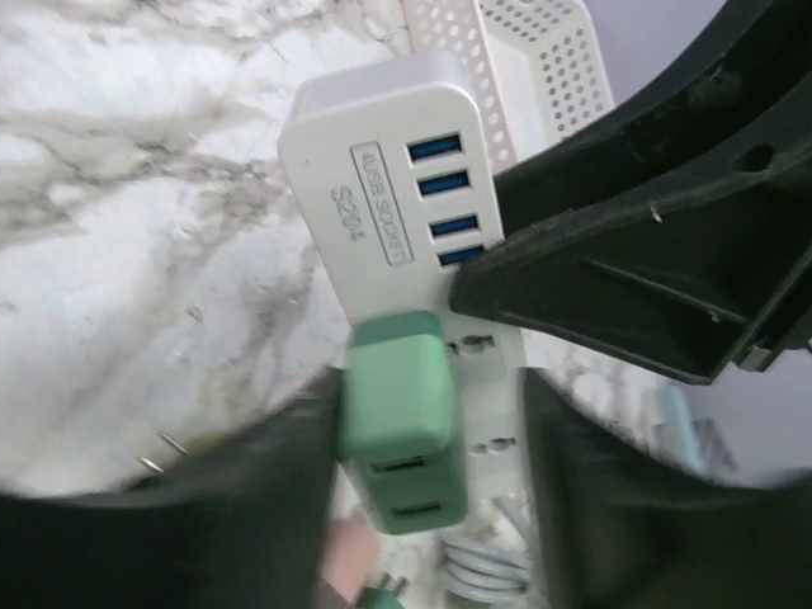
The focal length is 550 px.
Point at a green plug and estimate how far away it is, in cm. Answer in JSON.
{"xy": [397, 393], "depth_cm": 12.9}
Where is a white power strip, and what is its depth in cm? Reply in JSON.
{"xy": [364, 165], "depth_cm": 13.2}
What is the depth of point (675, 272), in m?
0.151
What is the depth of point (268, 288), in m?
0.317
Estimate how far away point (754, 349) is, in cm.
15.8
